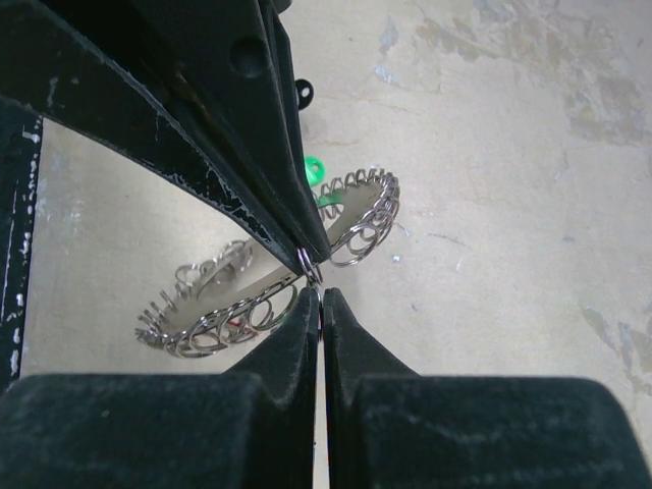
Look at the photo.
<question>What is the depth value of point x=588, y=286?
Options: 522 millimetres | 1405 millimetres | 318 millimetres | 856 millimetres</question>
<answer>318 millimetres</answer>
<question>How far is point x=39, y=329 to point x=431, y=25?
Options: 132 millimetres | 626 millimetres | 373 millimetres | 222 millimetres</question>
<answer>373 millimetres</answer>
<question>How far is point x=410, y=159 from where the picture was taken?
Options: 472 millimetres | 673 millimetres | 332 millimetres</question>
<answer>332 millimetres</answer>
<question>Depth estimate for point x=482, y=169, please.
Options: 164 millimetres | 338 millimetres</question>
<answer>338 millimetres</answer>
